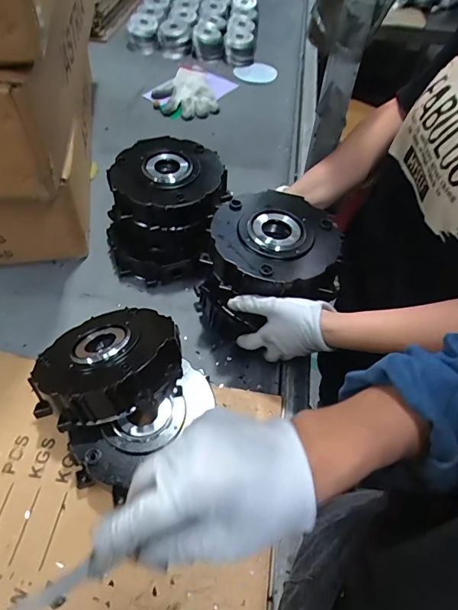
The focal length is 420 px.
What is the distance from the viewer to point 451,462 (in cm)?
27.1

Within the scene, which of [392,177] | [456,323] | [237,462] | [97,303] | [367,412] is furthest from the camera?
[97,303]

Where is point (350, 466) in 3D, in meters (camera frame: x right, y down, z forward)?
(0.073, 0.096, 0.252)

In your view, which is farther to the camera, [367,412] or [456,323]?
[456,323]

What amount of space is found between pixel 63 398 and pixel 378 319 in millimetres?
359

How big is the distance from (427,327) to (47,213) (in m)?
0.518

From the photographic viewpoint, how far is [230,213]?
564mm

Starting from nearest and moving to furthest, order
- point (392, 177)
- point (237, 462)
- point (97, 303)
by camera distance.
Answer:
point (237, 462) → point (392, 177) → point (97, 303)

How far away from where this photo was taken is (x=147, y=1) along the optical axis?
117.2 cm

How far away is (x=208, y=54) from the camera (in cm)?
113.8

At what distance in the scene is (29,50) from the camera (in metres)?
0.423

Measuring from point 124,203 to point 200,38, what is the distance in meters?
0.752

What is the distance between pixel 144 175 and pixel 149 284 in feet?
0.557

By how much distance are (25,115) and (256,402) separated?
0.443 meters

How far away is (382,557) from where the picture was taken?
28.5cm

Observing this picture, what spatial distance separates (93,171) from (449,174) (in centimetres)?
66.2

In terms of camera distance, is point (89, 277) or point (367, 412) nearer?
point (367, 412)

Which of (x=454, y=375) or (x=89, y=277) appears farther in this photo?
(x=89, y=277)

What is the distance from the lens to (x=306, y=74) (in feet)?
3.573

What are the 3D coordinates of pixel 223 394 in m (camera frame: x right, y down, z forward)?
(-0.008, 0.121, 0.573)

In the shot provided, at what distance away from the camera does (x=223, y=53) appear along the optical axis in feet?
3.690

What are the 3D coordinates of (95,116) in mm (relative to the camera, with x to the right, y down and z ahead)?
(-313, -442, 990)

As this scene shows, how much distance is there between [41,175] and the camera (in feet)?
1.740
